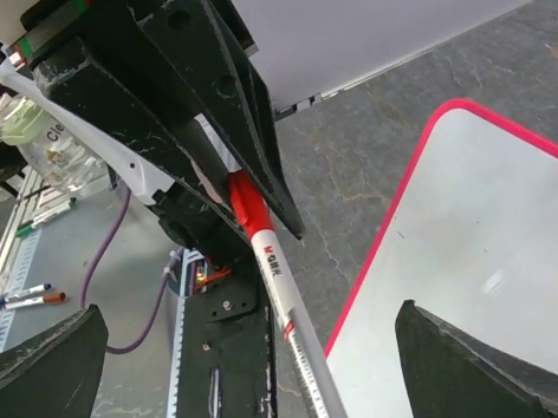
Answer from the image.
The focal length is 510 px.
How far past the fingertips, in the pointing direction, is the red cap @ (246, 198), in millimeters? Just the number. 72
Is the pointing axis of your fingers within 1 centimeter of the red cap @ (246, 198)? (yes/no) no
